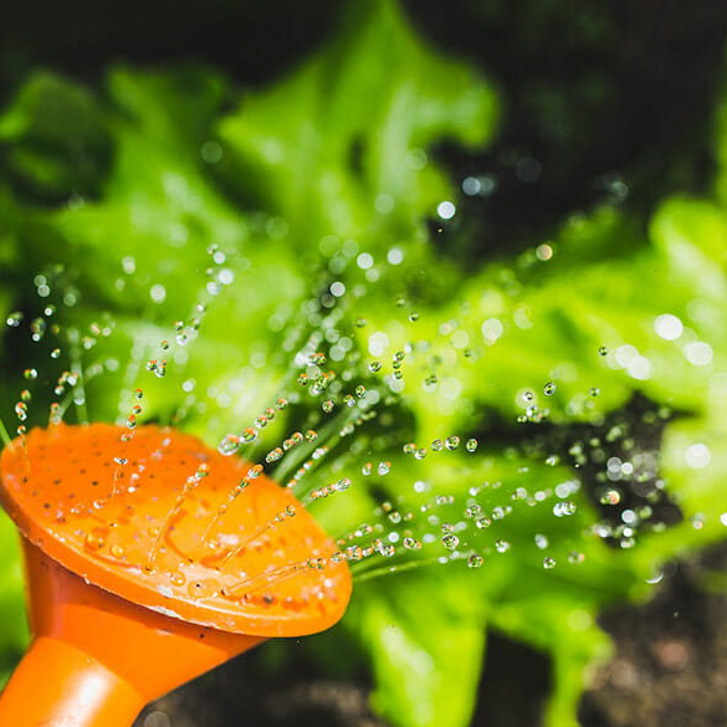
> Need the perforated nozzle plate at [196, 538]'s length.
9.2 cm
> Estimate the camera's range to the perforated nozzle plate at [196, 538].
29.7 cm
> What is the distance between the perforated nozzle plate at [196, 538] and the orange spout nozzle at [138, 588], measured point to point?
2.3 cm
